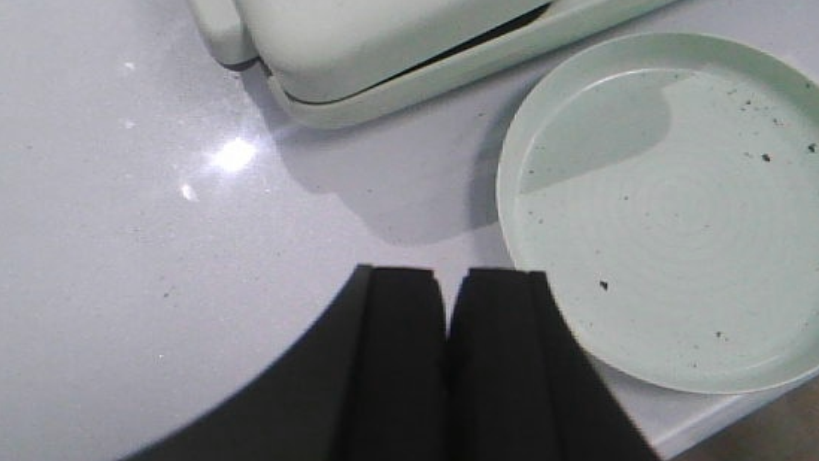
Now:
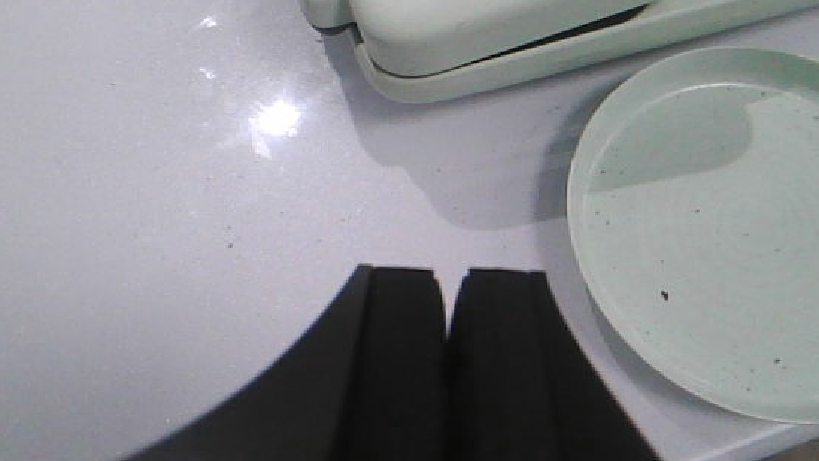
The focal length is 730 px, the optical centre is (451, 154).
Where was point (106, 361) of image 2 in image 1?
[50, 431]
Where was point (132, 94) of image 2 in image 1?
[48, 155]
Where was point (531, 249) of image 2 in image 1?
[470, 258]
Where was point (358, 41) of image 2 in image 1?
[268, 74]
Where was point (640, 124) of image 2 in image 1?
[562, 120]
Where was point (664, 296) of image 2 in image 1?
[603, 285]
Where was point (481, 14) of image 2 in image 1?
[383, 33]
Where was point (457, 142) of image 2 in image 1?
[385, 161]
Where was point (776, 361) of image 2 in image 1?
[718, 335]
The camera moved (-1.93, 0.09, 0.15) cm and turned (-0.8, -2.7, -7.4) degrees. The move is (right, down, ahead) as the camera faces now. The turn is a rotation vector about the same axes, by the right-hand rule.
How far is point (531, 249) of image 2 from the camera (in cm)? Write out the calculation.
Same point in image 1: (470, 258)
Lens distortion: small
Corrected for the turn = (470, 258) rotated by (0.8, 2.7, 7.4) degrees = (491, 252)
Parallax in x = 491 − 531 = -40 px
Pixels from centre = 491 − 451 = 40 px
Depth = (focal length × move right − pixels from centre × move ahead) / parallax = (730 × (-1.93) − 40 × 0.15) / (-40) = (-1408.9 − 6) / (-40) = -1414.9 / (-40) = 35.4 cm
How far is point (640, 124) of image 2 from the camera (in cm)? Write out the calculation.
Same point in image 1: (562, 120)
Lens distortion: small
Corrected for the turn = (562, 120) rotated by (0.8, 2.7, 7.4) degrees = (602, 126)
Parallax in x = 602 − 640 = -38 px
Pixels from centre = 602 − 451 = 151 px
Depth = (focal length × move right − pixels from centre × move ahead) / parallax = (730 × (-1.93) − 151 × 0.15) / (-38) = (-1408.9 − 22.65) / (-38) = -1431.55 / (-38) = 37.7 cm
